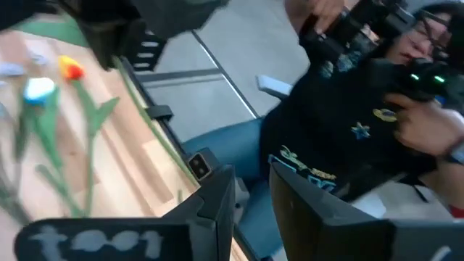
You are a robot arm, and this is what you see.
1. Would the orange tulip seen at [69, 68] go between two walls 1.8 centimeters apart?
no
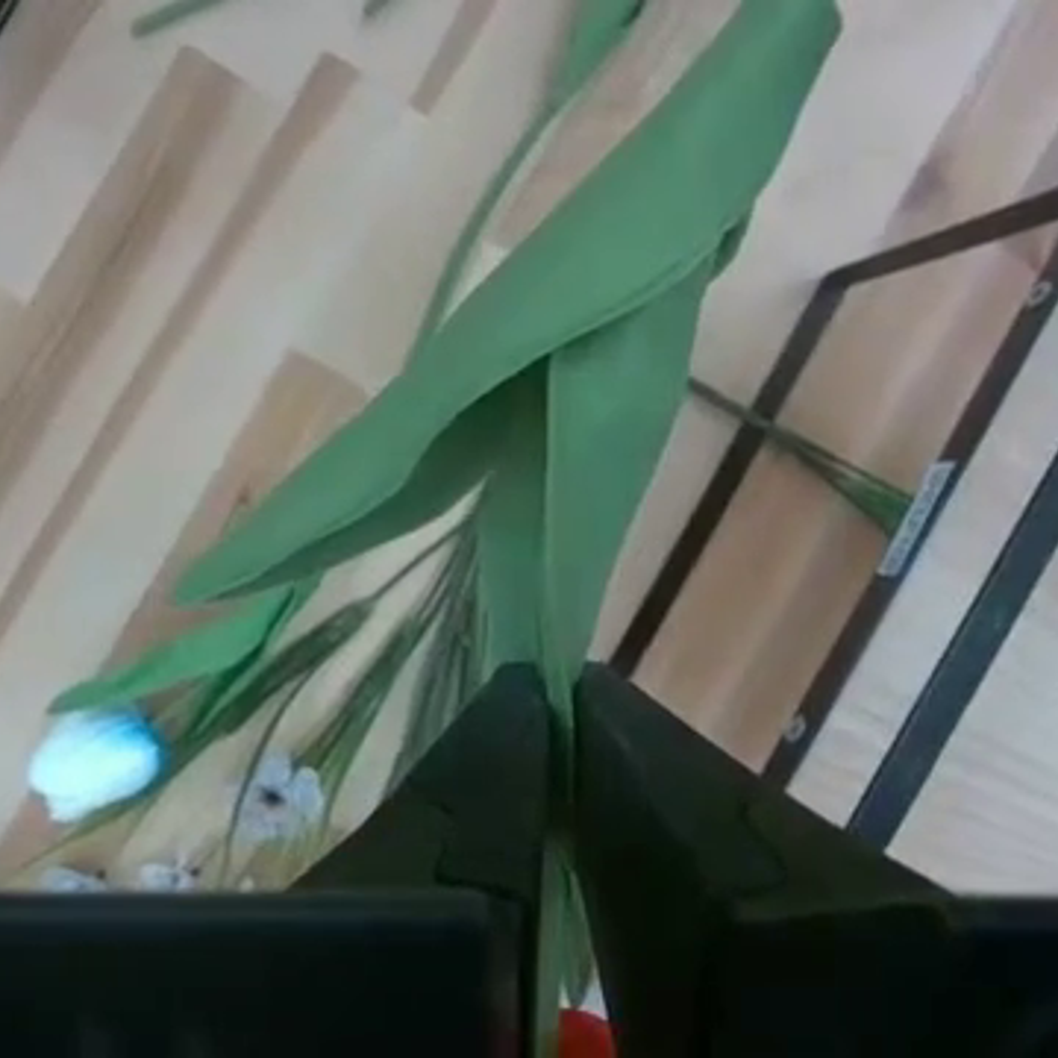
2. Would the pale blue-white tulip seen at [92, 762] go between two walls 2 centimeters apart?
no
